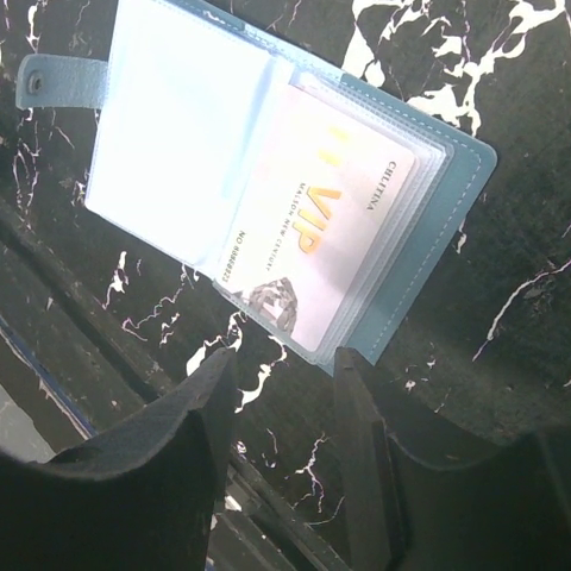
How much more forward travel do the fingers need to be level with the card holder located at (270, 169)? 7.4 centimeters
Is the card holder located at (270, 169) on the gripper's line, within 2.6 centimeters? Yes
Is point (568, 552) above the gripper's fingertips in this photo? No
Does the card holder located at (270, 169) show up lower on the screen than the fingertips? No
